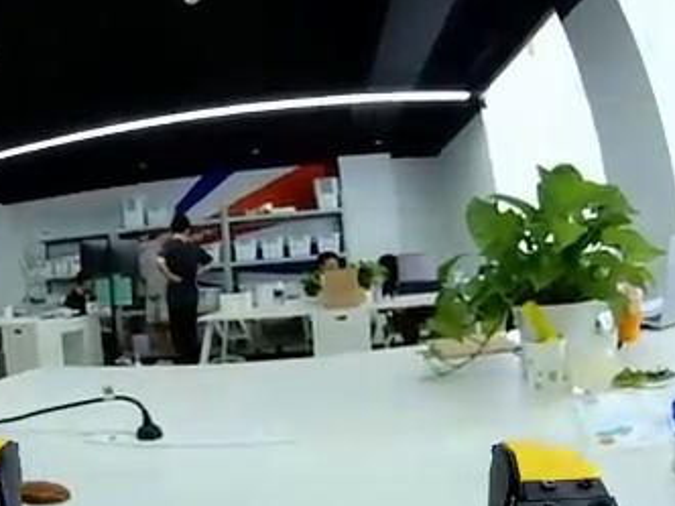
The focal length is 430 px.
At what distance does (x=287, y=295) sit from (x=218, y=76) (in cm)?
188.9

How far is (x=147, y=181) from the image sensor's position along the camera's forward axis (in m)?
4.993

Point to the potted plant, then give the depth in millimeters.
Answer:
(537,267), 657 millimeters

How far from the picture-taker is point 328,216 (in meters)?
5.060

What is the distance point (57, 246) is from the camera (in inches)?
178.97

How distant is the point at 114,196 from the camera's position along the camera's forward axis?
4.830 m

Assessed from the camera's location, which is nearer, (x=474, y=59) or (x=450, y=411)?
(x=450, y=411)

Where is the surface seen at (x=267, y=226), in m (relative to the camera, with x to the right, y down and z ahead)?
(-0.819, -0.312, 4.982)

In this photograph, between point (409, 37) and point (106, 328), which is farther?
point (106, 328)

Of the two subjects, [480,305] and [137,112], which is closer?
[480,305]

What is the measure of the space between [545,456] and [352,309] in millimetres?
2777

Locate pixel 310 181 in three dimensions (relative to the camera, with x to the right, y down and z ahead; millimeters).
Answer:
(-322, -860, 5142)

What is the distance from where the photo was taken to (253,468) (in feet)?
1.377

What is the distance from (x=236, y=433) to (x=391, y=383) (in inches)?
12.95

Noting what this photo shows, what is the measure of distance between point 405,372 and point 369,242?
13.640 feet

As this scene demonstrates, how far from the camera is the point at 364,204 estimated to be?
507.0 cm

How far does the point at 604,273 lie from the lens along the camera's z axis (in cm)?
61.2

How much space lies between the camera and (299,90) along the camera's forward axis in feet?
12.214
